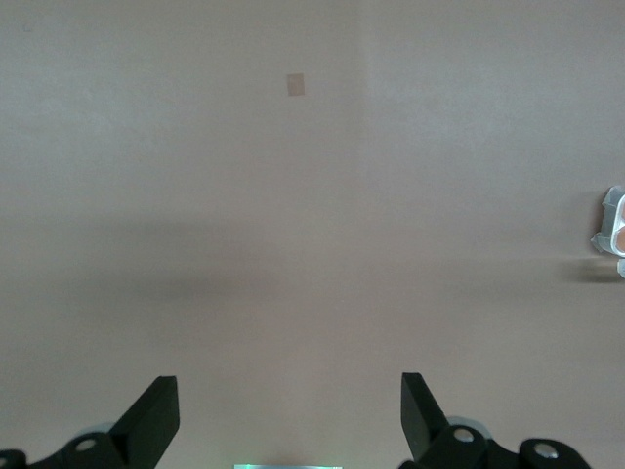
What's the z-distance of the point at column 438, row 135 from the camera?
A. 553 millimeters
B. 387 millimeters
C. 1134 millimeters
D. 792 millimeters
Answer: A. 553 millimeters
Is the point at column 96, row 272 more than 1400 millimeters from where the picture was taken?
A. No
B. Yes
Answer: A. No
depth from camera for the point at column 360, row 343
A. 619 millimeters
B. 334 millimeters
C. 1148 millimeters
Answer: A. 619 millimeters
Could you estimate how far the point at column 420, row 342 is from the camera?
A. 65 millimeters
B. 292 millimeters
C. 620 millimeters
D. 138 millimeters
Answer: C. 620 millimeters
How far does the camera sit from the point at column 59, row 126?
A. 771 millimeters
B. 382 millimeters
C. 542 millimeters
D. 268 millimeters
Answer: C. 542 millimeters
Find the distance between the point at column 576, row 224 and the camera.
A. 267 millimeters
B. 584 millimeters
C. 395 millimeters
Answer: B. 584 millimeters
How far is the point at column 576, row 224 located from the point at column 360, row 343?
A. 386 millimeters
B. 625 millimeters
Answer: A. 386 millimeters
